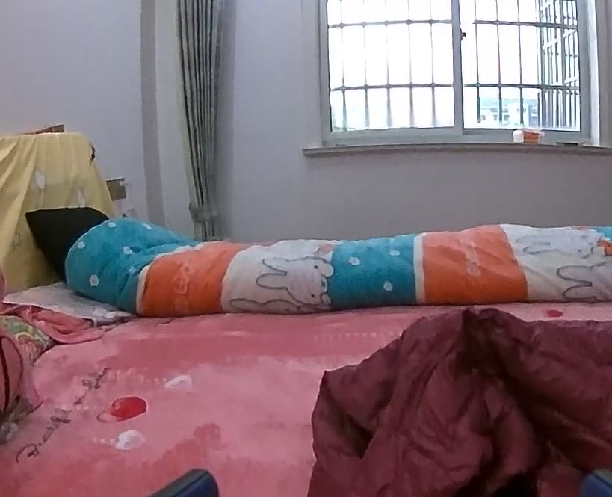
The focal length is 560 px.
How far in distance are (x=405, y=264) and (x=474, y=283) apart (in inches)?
6.27

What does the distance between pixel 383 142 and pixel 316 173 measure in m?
0.33

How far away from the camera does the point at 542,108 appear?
243.5cm

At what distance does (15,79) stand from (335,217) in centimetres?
150.4

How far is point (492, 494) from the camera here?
1.301ft

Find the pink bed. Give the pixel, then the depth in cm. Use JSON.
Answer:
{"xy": [197, 405], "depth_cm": 81.9}

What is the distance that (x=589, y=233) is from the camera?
4.099 ft

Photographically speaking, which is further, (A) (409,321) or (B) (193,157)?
(B) (193,157)

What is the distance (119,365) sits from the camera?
1001 millimetres

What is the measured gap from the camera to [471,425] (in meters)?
0.41

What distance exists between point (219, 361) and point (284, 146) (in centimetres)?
169.5

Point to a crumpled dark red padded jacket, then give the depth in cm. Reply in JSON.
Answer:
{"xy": [555, 427], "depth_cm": 41.8}

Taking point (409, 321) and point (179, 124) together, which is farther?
point (179, 124)

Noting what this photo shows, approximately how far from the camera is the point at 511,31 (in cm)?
240.3

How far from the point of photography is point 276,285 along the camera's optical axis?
1.25 metres

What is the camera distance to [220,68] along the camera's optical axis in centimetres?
247.9

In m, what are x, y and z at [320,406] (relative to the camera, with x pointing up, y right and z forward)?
(-0.183, 0.015, 0.633)

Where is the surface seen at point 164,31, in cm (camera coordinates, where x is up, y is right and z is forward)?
(101.6, -67.6, 241.2)

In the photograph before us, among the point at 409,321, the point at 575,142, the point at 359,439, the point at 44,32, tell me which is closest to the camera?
the point at 359,439
